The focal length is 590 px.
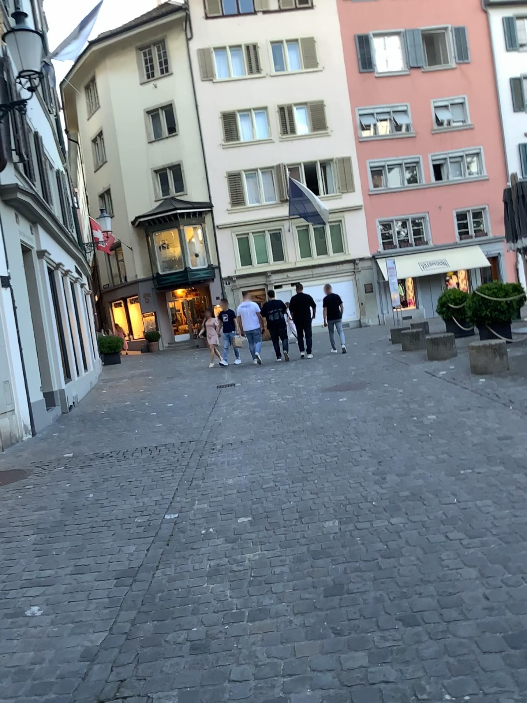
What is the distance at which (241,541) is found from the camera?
3.31 m

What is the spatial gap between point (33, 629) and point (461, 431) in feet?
11.4

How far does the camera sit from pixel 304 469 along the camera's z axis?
177 inches

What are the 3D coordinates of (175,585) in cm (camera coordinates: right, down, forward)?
(-43, 119, 289)

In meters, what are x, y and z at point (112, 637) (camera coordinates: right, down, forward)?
(-0.64, 1.25, 2.50)

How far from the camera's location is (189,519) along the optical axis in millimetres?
3814

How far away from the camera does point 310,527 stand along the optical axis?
3.35m

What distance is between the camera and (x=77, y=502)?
445cm

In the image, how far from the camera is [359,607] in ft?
7.87

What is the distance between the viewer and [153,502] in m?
4.27

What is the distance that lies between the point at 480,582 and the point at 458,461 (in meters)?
1.72

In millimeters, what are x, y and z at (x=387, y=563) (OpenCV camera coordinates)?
(585, 1027, 2746)

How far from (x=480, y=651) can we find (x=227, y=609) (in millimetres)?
1060

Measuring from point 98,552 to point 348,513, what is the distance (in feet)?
4.89

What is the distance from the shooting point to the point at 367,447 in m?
4.78

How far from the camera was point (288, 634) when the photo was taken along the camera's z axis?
7.52ft
